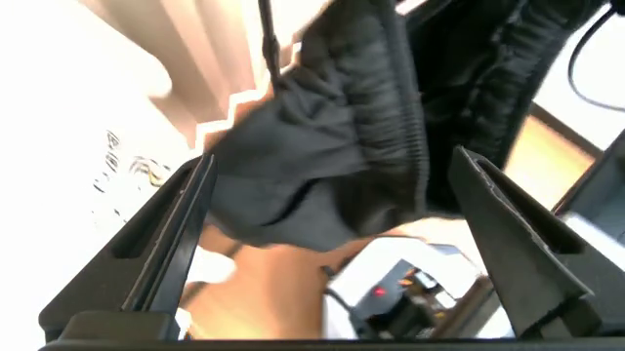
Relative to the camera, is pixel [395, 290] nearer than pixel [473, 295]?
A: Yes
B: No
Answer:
B
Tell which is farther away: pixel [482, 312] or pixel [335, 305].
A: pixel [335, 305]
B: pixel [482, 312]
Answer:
A
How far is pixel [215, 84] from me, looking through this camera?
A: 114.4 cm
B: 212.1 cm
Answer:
A
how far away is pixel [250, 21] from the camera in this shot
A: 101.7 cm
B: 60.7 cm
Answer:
A
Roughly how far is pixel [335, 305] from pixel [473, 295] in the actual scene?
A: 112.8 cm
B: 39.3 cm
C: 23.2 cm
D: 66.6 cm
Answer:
D
